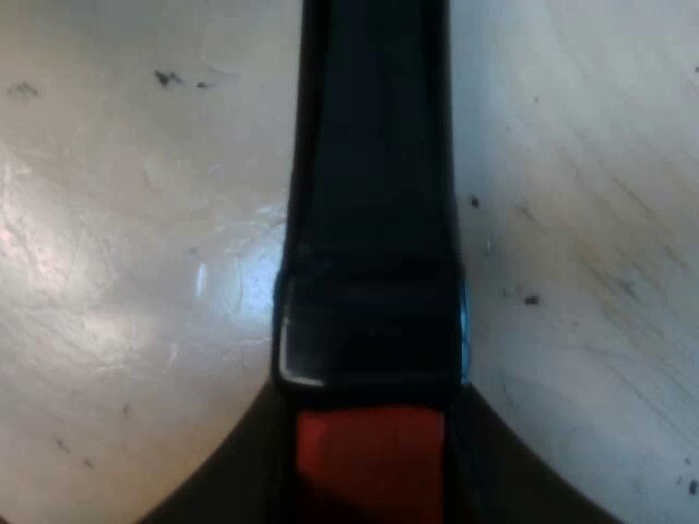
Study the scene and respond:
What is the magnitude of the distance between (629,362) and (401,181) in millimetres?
62

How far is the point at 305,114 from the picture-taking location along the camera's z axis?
98 mm

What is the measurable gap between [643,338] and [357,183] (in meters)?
0.067

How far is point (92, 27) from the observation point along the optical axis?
123mm

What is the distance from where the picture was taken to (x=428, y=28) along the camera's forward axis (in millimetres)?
99

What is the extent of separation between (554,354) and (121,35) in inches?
3.91

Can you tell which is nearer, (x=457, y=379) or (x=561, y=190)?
(x=457, y=379)

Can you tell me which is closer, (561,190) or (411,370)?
(411,370)

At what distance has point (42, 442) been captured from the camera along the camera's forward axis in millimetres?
122

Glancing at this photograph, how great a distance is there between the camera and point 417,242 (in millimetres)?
93

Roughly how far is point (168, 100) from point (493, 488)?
0.090 m

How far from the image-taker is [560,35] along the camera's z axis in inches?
4.97

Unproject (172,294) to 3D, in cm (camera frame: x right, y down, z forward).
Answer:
(-3.4, 0.4, 12.3)

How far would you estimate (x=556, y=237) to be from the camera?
125 mm

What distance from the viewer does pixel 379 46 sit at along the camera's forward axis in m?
0.098

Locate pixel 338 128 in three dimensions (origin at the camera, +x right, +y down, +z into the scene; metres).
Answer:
(-0.003, -0.021, 0.096)

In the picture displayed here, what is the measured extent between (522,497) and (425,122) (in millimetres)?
53

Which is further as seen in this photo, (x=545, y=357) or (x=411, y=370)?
(x=545, y=357)

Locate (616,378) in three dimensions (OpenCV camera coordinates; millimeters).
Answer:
(48, 20, 125)

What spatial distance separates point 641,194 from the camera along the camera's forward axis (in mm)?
126

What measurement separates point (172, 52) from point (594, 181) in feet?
0.269
